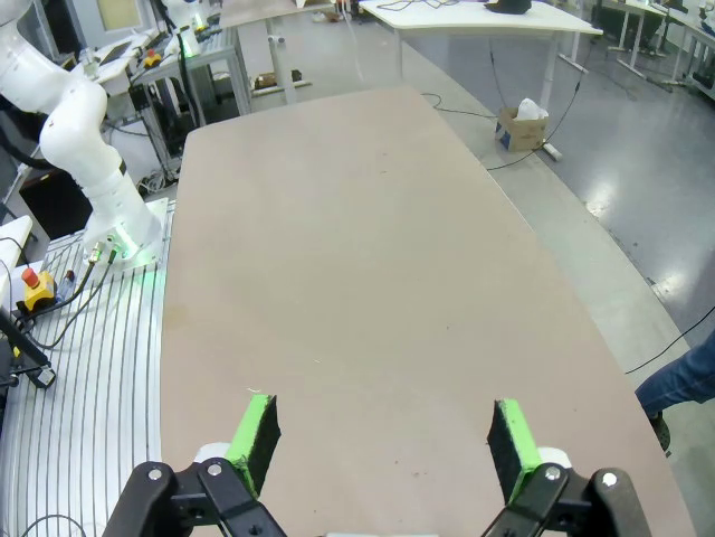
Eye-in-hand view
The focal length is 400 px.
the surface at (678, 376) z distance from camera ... 87.0 centimetres
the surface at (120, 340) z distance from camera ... 70.9 centimetres
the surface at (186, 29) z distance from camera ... 180.7 centimetres
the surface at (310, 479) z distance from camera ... 40.8 centimetres
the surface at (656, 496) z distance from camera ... 33.8 centimetres
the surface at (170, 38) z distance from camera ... 216.1 centimetres
